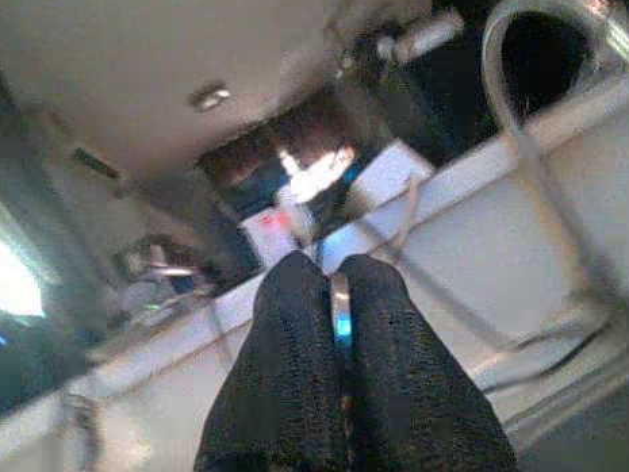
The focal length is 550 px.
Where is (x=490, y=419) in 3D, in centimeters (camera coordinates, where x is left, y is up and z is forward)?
(-2.1, -2.2, 6.7)

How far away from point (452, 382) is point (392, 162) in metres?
0.499

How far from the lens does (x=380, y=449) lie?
63mm

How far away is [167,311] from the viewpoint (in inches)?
20.28

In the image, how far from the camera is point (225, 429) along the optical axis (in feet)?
0.204

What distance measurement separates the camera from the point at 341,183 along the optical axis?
590 mm

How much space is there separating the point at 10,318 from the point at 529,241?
601 millimetres

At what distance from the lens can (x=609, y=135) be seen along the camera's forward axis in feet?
1.962

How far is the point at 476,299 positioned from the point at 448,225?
84 mm

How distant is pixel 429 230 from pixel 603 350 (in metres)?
0.203

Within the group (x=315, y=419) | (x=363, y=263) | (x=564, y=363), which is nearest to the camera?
(x=315, y=419)

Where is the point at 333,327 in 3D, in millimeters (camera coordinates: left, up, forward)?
(-3, -14, 80)

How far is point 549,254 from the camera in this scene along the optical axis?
589 millimetres

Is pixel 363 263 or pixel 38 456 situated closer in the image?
pixel 363 263

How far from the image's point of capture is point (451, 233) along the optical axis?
1.933 ft

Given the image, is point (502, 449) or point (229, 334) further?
point (229, 334)

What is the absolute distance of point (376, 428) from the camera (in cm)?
6.5

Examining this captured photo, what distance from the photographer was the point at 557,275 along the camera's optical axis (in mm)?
588

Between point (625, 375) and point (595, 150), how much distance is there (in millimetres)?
240

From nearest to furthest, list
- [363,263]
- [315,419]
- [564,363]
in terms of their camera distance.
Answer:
[315,419]
[363,263]
[564,363]

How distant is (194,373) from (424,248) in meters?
0.278

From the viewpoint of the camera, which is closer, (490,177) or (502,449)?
(502,449)

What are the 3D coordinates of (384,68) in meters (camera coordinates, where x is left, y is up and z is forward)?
(-0.094, 0.224, 0.738)
